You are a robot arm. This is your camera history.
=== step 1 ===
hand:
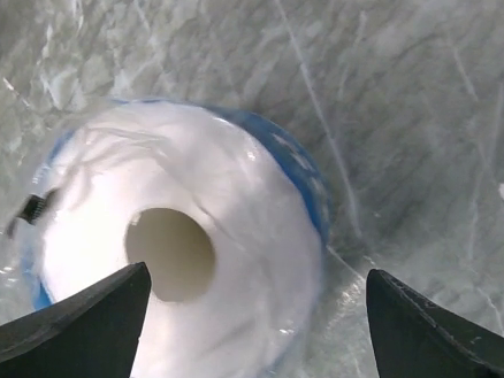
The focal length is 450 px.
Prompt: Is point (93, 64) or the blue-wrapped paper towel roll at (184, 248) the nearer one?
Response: The blue-wrapped paper towel roll at (184, 248)

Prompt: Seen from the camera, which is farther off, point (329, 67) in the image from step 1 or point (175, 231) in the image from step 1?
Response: Point (329, 67) in the image from step 1

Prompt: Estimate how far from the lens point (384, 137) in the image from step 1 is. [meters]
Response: Roughly 0.243 m

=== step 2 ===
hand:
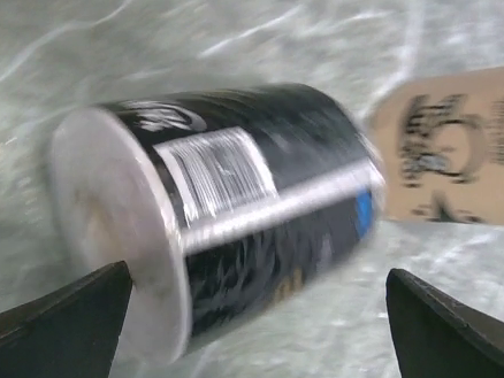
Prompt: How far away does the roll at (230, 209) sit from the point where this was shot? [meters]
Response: Roughly 0.147 m

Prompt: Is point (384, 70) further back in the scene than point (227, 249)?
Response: Yes

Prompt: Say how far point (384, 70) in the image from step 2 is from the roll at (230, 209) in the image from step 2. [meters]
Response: Roughly 0.243 m

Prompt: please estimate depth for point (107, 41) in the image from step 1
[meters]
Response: Roughly 0.267 m

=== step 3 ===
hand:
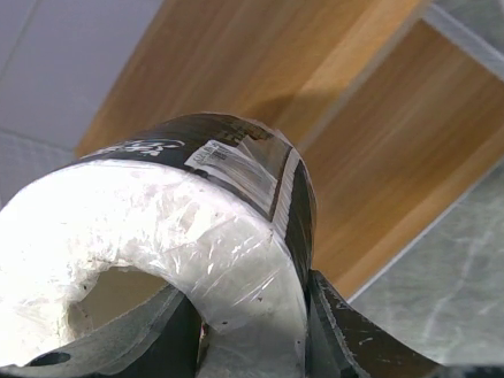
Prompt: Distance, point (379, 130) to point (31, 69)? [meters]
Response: Roughly 0.344 m

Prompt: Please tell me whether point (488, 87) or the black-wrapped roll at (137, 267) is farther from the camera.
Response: Point (488, 87)

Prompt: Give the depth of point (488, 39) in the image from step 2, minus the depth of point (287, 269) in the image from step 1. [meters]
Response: 0.274 m

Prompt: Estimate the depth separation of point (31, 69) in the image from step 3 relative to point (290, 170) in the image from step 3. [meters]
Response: Roughly 0.263 m

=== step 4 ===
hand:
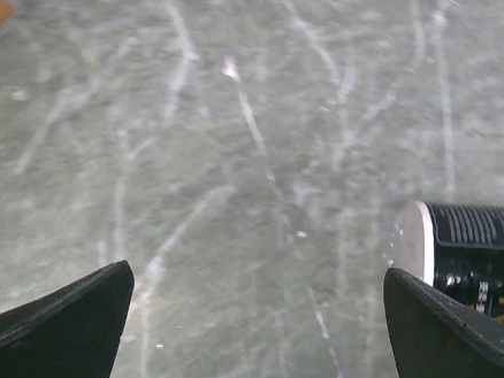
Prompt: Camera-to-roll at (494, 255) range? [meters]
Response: Roughly 0.278 m

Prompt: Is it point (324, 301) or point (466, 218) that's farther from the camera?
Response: Point (324, 301)

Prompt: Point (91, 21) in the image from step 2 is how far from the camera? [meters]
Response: Roughly 0.227 m

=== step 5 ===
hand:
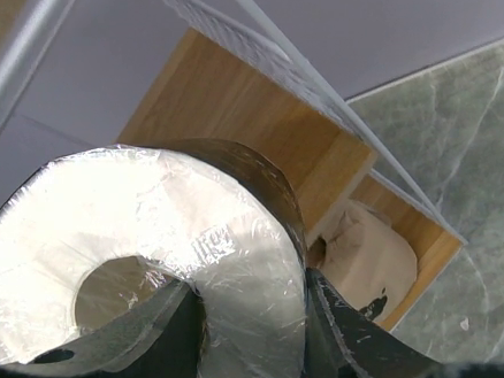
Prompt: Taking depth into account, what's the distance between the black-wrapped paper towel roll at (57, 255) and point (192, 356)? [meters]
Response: Roughly 0.047 m

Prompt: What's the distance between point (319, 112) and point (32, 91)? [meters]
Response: Roughly 0.361 m

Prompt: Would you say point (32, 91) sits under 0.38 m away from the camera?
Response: No

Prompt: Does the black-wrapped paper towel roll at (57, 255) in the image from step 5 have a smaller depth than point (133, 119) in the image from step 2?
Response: Yes

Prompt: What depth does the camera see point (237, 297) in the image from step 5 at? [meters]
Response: Roughly 0.123 m

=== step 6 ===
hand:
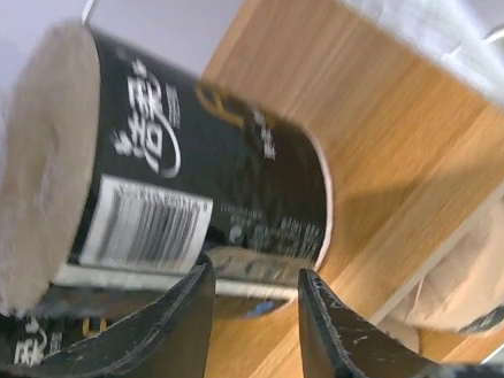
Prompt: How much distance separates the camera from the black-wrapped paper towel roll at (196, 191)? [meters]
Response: Roughly 0.139 m

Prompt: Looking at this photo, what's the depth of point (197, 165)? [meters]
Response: Roughly 0.140 m

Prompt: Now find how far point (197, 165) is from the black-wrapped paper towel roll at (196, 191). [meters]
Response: Roughly 0.008 m

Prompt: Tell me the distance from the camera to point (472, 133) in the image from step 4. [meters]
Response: Roughly 0.433 m

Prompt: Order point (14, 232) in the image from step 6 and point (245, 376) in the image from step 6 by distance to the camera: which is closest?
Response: Point (14, 232) in the image from step 6

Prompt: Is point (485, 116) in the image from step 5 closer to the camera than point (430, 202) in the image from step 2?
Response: No

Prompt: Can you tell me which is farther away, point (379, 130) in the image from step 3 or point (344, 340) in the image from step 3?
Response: Point (379, 130) in the image from step 3

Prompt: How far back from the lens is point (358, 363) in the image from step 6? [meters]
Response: Roughly 0.070 m

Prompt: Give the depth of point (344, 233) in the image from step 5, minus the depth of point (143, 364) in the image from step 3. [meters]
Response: 0.275 m

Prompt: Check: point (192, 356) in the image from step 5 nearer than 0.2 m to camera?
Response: Yes

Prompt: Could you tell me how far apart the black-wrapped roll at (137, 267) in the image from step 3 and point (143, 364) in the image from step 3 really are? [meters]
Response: Roughly 0.049 m

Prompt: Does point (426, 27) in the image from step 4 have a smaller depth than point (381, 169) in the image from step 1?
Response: No

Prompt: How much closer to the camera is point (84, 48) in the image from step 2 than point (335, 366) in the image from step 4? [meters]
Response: 0.118 m

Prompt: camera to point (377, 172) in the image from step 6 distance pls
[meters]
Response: Roughly 0.175 m

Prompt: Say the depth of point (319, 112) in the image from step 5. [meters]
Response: Roughly 0.242 m

